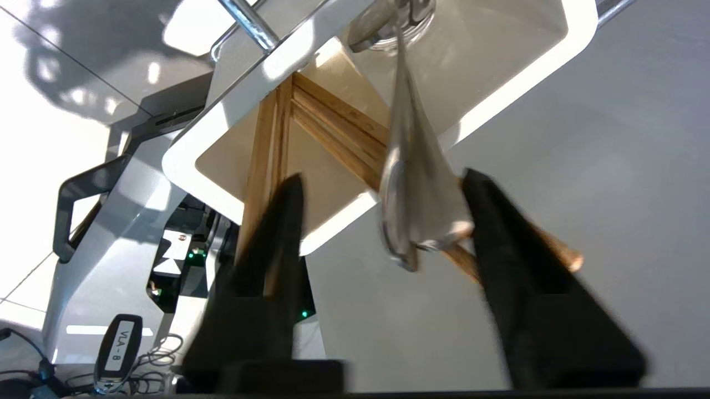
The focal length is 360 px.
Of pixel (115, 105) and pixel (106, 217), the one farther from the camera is pixel (115, 105).
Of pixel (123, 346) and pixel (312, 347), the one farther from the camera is pixel (312, 347).
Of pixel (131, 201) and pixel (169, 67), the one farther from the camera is pixel (169, 67).
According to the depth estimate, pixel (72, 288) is 57.5 centimetres from the camera.
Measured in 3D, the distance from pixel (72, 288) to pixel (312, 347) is 46.7 centimetres.
